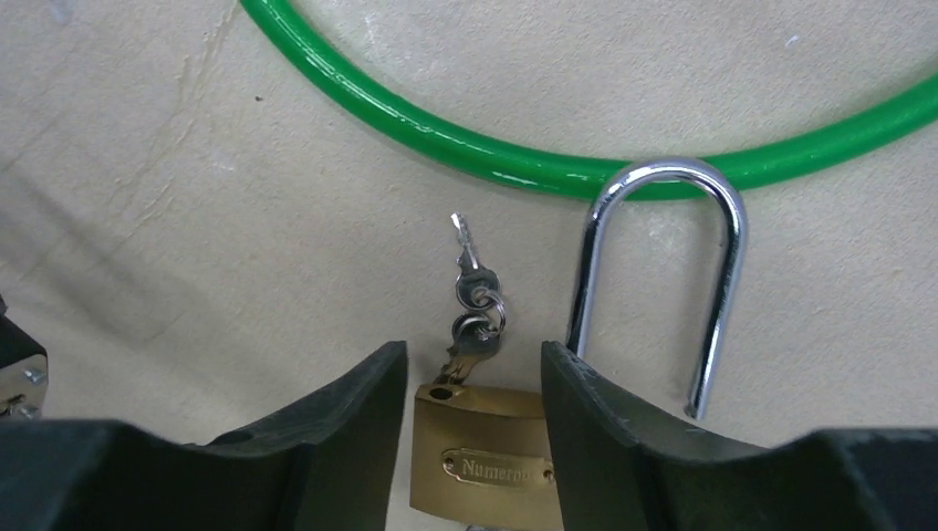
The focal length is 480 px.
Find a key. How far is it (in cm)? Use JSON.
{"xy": [477, 342], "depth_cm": 16.2}
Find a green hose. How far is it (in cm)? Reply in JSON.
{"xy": [512, 165], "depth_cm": 14.1}
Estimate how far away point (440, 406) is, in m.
0.157
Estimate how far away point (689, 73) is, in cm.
13.9
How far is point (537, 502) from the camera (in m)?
0.157
